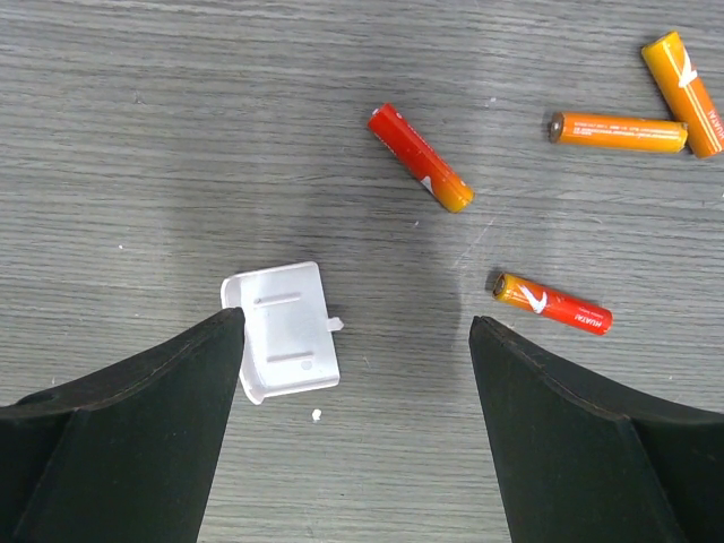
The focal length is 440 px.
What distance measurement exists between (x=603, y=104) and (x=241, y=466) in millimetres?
192

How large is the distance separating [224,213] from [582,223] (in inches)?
5.05

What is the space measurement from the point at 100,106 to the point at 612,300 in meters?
0.196

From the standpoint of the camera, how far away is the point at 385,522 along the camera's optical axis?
18.5 cm

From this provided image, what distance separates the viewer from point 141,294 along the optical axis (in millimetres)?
162

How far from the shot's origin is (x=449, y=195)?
0.148m

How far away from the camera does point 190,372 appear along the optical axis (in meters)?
0.106

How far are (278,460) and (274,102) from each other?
0.448 feet

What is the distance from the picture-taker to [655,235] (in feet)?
0.529

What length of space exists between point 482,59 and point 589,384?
11.1 centimetres

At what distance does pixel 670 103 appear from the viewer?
0.148m

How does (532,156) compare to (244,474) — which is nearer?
(532,156)

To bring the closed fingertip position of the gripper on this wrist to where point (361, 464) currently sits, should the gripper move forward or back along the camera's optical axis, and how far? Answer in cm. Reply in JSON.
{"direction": "forward", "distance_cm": 3.0}

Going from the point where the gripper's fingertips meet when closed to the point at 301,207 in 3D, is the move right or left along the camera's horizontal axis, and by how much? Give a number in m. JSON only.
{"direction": "left", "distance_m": 0.019}

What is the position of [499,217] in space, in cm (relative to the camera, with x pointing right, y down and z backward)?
(4.9, -1.9, -15.9)

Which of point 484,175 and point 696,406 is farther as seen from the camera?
point 696,406

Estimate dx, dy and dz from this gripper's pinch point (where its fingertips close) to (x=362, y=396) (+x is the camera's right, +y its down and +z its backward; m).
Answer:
(0.002, 0.031, -0.023)

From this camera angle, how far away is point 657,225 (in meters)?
0.161

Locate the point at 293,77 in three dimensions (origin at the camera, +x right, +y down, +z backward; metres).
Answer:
(-0.023, -0.065, -0.147)

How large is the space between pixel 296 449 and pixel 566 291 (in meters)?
0.121

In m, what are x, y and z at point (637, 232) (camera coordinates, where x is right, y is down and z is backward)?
(0.100, -0.014, -0.161)

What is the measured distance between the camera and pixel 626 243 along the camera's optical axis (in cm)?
16.2

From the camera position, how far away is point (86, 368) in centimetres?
16.8

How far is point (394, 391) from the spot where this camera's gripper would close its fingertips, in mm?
40

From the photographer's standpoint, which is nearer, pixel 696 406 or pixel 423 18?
pixel 423 18
